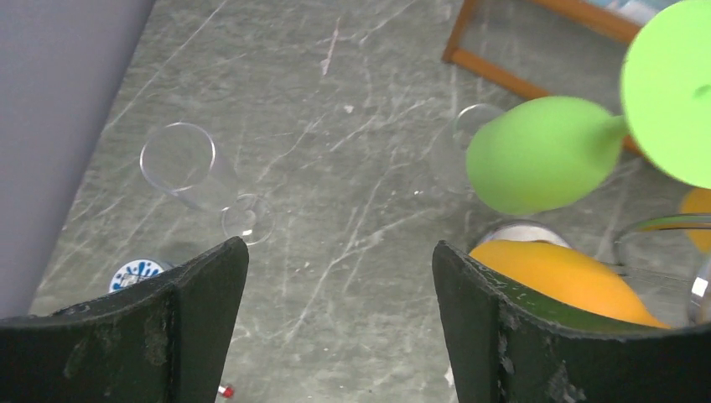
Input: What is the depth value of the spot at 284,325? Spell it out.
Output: forty-three centimetres
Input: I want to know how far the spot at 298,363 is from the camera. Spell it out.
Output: forty-two centimetres
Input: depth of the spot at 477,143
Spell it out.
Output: twenty-eight centimetres
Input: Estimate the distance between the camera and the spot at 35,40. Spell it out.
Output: forty centimetres
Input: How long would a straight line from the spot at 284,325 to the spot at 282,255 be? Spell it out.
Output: eight centimetres
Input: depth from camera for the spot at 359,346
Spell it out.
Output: forty-two centimetres
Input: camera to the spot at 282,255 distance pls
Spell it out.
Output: forty-five centimetres
